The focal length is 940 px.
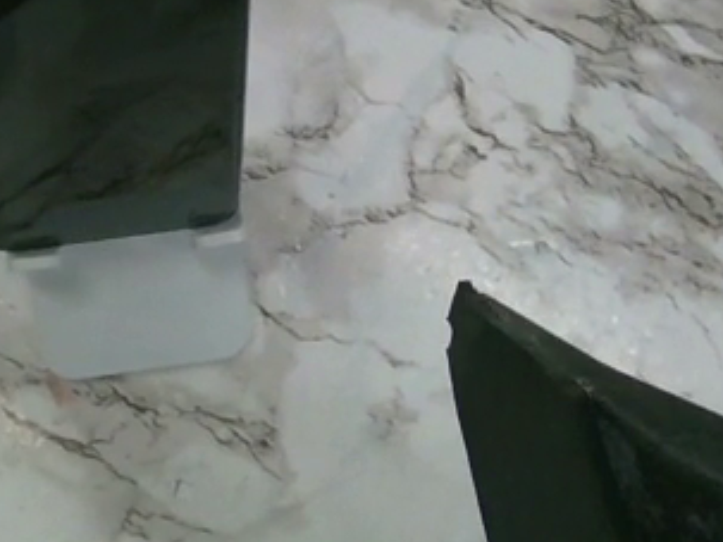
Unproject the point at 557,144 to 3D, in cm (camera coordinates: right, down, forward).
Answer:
(6.2, -4.1, 31.4)

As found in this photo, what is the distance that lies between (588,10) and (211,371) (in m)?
0.170

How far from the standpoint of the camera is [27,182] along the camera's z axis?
0.206 metres

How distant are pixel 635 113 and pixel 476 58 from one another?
0.182 ft

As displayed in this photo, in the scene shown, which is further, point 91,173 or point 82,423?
point 82,423

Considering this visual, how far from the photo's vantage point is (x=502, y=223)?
312 mm

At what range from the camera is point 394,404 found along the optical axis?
307 mm

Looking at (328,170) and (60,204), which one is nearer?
(60,204)

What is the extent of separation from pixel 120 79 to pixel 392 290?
6.04 inches

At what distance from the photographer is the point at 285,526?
11.87 inches

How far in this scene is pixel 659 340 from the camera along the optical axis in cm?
32.1

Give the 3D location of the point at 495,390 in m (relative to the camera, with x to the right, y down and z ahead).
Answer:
(0.017, 0.015, 0.128)

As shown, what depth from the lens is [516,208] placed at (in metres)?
0.312

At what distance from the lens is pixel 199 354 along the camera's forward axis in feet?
0.947

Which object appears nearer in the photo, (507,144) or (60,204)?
(60,204)

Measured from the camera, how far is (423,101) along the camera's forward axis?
0.306 m

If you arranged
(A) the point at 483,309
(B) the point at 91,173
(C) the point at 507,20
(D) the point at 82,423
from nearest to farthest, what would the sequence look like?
(A) the point at 483,309
(B) the point at 91,173
(D) the point at 82,423
(C) the point at 507,20

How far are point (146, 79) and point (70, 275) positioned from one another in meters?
0.126

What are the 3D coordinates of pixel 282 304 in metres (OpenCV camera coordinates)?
(-0.025, 0.010, 0.300)

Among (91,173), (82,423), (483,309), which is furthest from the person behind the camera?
(82,423)

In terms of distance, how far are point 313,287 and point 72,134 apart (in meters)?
0.127

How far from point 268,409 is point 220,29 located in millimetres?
166

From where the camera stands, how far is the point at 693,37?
322 millimetres
